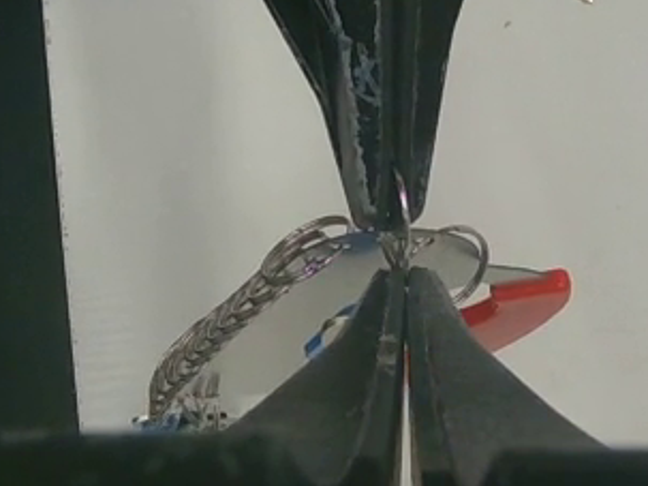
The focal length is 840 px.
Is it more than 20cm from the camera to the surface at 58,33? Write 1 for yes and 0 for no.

1

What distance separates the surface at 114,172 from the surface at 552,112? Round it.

Roughly 26cm.

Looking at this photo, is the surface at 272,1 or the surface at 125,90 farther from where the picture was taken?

Farther: the surface at 125,90

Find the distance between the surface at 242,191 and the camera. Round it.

42cm or so.

